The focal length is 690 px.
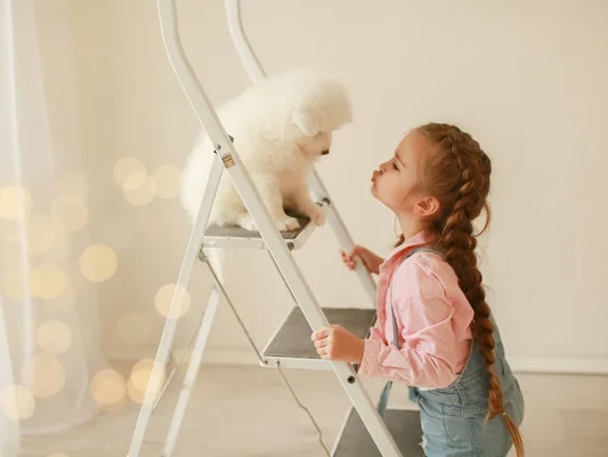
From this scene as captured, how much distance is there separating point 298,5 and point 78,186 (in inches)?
31.1

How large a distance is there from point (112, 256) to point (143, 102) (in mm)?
489

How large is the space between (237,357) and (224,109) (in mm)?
1100

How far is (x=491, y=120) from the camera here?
1872mm

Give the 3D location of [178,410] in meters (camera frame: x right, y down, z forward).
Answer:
(-0.26, 0.38, 1.44)

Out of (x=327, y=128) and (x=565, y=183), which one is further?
(x=565, y=183)

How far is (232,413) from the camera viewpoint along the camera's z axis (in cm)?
192

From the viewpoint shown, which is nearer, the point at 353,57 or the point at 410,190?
the point at 410,190

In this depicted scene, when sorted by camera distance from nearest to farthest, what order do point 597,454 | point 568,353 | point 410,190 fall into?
point 410,190 → point 597,454 → point 568,353

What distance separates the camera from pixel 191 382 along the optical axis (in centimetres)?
144

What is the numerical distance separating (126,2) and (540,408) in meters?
1.59

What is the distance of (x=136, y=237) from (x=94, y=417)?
0.54 meters

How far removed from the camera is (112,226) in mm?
2110

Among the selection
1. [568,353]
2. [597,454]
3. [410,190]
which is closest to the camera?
[410,190]

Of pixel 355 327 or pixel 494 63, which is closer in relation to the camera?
pixel 355 327

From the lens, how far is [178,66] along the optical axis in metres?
1.04

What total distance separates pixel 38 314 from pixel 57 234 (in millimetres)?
206

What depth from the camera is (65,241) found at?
1.83 metres

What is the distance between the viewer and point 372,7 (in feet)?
6.05

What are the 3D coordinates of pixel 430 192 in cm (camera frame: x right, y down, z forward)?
(21, -6, 113)

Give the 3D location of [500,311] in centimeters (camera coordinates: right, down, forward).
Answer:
(57, 24, 202)

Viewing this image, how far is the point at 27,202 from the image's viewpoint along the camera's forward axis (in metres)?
1.67

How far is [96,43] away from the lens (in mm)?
1973
